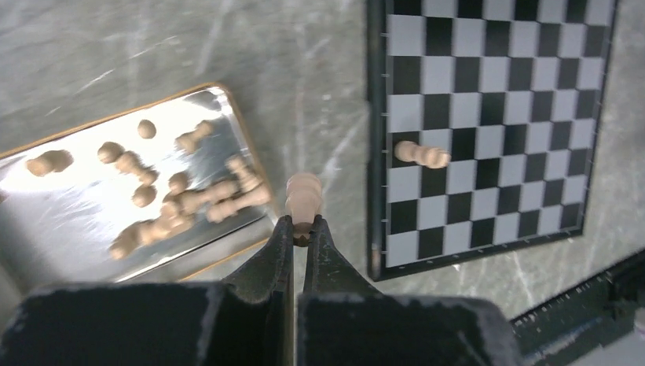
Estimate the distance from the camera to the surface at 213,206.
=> About 26.0 centimetres.
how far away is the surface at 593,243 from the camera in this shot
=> 44.1 centimetres.
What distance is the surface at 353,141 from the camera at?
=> The camera is 30.3 centimetres from the surface at 353,141.
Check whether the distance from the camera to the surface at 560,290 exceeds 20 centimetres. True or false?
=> true
